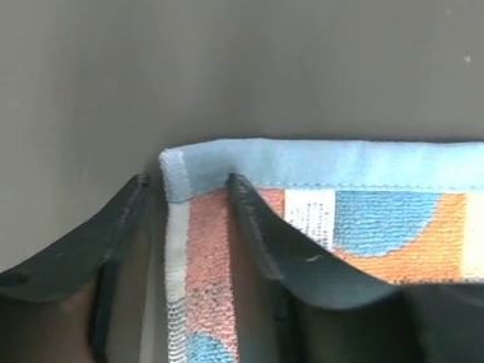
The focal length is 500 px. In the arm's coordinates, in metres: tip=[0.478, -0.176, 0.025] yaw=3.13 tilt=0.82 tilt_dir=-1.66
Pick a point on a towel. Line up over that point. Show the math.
Towel: at (414, 212)
Going straight down, the gripper lands at: (188, 187)
Offset right in the image ≈ 0.070 m
Offset up in the image ≈ -0.009 m
Image right, in the arm's axes = (cos(yaw), sin(yaw)) = (cos(3.13), sin(3.13)) = (-1.000, 0.012)
Image up, in the arm's axes = (-sin(yaw), cos(yaw)) = (-0.012, -1.000)
Move = offset right * image right + offset up * image up = 0.070 * (-1.000, 0.012) + (-0.009) * (-0.012, -1.000) = (-0.070, 0.010) m
Target = tip + move = (0.478, -0.176) + (-0.070, 0.010) = (0.408, -0.166) m
Length of the move = sqrt((-0.070)^2 + 0.010^2) = 0.071 m
Lined up before moving (within 0.02 m)? 0.071 >= 0.02, so no
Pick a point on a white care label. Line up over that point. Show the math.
White care label: at (310, 210)
Going straight down, the gripper lands at: (188, 187)
Offset right in the image ≈ 0.037 m
Offset up in the image ≈ -0.008 m
Image right, in the arm's axes = (cos(yaw), sin(yaw)) = (cos(3.13), sin(3.13)) = (-1.000, 0.012)
Image up, in the arm's axes = (-sin(yaw), cos(yaw)) = (-0.012, -1.000)
Move = offset right * image right + offset up * image up = 0.037 * (-1.000, 0.012) + (-0.008) * (-0.012, -1.000) = (-0.037, 0.008) m
Target = tip + move = (0.478, -0.176) + (-0.037, 0.008) = (0.441, -0.168) m
Length of the move = sqrt((-0.037)^2 + 0.008^2) = 0.038 m
Lined up before moving (within 0.02 m)? 0.038 >= 0.02, so no
